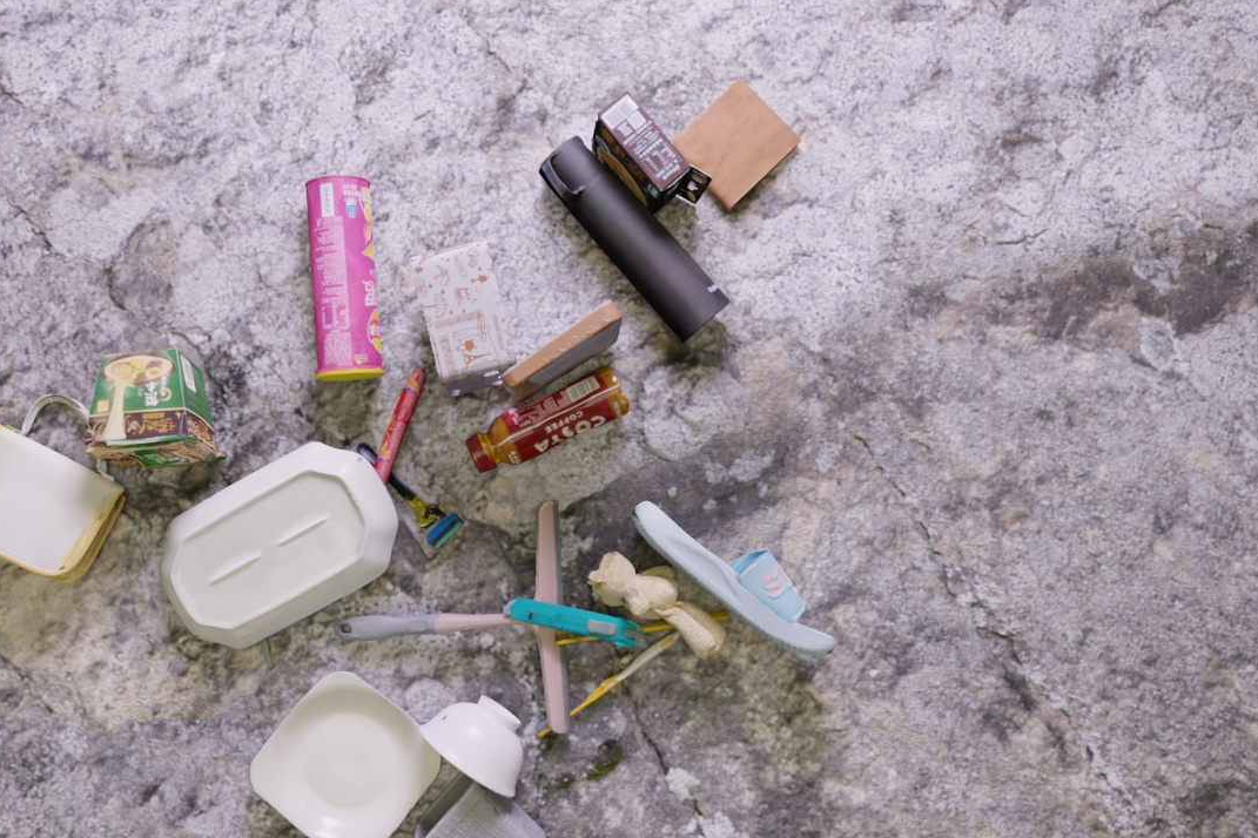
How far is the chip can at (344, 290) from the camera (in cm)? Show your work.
Edges: (339, 174), (351, 379)
Physical span across the view ≈ 21.8 cm
Span in the image = √((351 − 339)² + (379 − 174)²) = 205 px
Focal length ≈ 1080 px
Distance from the camera = focal length × physical span / span in the image = 1080 × 21.8 / 205 = 114.8 cm
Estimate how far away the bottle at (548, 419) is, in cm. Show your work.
Edges: (471, 457), (621, 387)
Physical span across the view ≈ 17.6 cm
Span in the image = √((621 − 471)² + (457 − 387)²) = 166 px
Distance from the camera = focal length × physical span / span in the image = 1080 × 17.6 / 166 = 114.5 cm
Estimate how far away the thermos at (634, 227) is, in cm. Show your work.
Edges: (553, 150), (707, 322)
Physical span across the view ≈ 24.6 cm
Span in the image = √((707 − 553)² + (322 − 150)²) = 231 px
Distance from the camera = focal length × physical span / span in the image = 1080 × 24.6 / 231 = 115.0 cm
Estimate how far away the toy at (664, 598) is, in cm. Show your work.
Edges: (597, 564), (725, 637)
Physical span across the view ≈ 15.4 cm
Span in the image = √((725 − 597)² + (637 − 564)²) = 147 px
Distance from the camera = focal length × physical span / span in the image = 1080 × 15.4 / 147 = 113.1 cm
